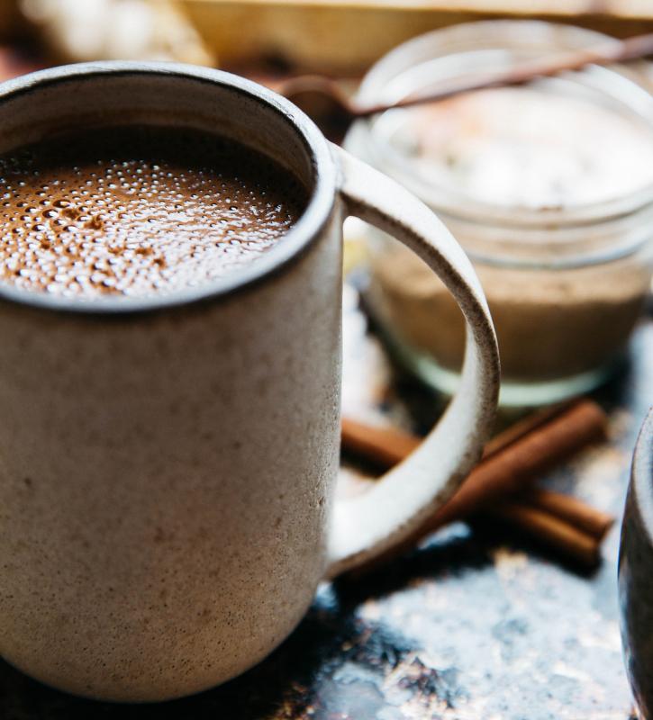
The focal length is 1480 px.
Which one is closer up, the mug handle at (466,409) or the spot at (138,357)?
the spot at (138,357)

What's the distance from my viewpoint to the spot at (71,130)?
Roughly 29.9 centimeters.

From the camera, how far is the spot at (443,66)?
It's roughly 43.5 centimeters from the lens.

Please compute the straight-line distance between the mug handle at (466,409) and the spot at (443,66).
Just about 16.2 centimeters.

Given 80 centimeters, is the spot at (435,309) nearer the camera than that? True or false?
true

